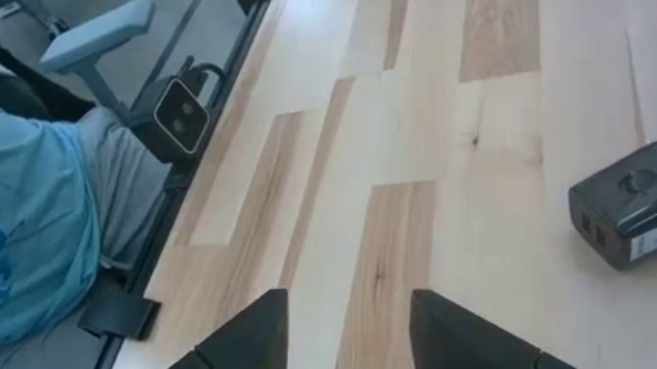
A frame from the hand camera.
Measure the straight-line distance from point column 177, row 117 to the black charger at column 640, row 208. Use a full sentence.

Going straight from point column 177, row 117 to the black charger at column 640, row 208 covers 28.5 centimeters.

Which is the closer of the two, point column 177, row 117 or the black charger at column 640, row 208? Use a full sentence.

In the comparison between point column 177, row 117 and the black charger at column 640, row 208, the closer to the camera is the black charger at column 640, row 208.

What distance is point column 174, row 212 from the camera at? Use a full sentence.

The range from the camera to point column 174, row 212 is 34.7 centimeters.

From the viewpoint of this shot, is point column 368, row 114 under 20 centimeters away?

nope

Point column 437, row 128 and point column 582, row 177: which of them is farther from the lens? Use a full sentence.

Comparing point column 437, row 128 with point column 582, row 177, the object at greater depth is point column 437, row 128.

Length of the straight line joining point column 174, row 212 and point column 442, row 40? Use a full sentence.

The distance separating point column 174, row 212 and point column 442, row 40 is roughly 21.8 centimeters.

